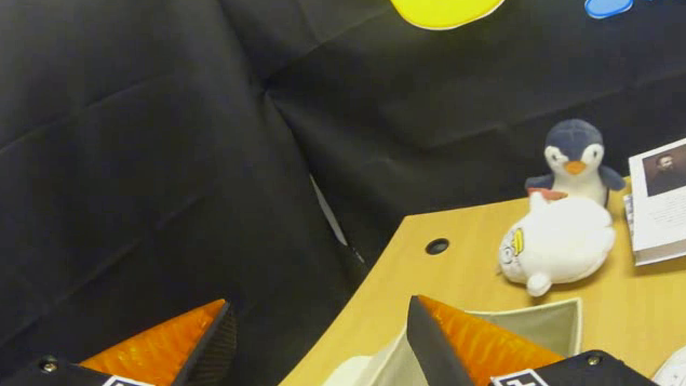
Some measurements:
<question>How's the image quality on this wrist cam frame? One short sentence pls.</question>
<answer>It's a bit soft and grainy, but the main objects are still easy to make out.</answer>
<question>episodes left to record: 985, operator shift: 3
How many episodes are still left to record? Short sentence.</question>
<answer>There are 985 episodes left to record.</answer>
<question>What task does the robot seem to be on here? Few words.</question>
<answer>Possibly putting plush toys into a fabric bin</answer>
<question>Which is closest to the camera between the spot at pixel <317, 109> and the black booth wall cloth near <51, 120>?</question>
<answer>black booth wall cloth near <51, 120></answer>
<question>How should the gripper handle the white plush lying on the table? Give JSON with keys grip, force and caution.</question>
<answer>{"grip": "close around the middle of the body", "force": "light to moderate, it's soft", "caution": "avoid knocking the penguin plush right behind it"}</answer>
